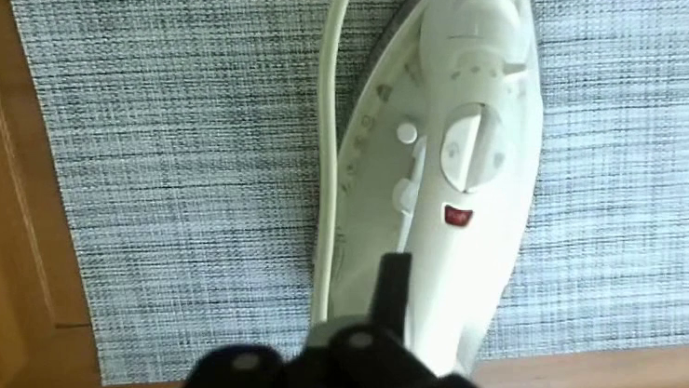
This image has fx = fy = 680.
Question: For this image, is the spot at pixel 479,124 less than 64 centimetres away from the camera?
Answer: Yes

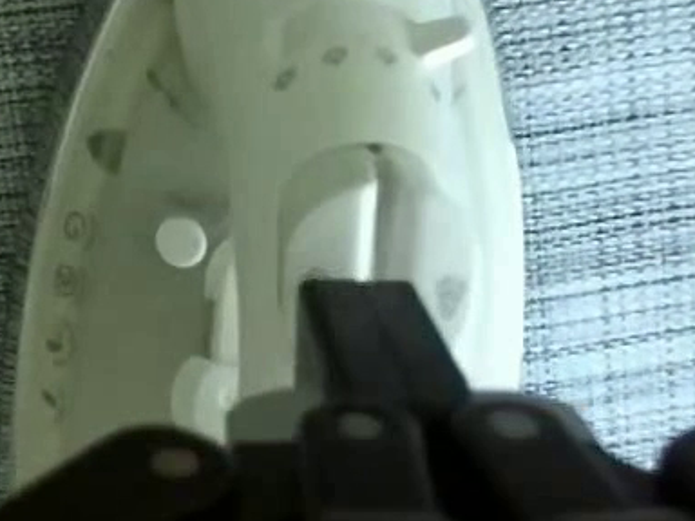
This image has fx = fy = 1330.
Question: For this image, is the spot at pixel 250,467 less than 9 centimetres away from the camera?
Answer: No

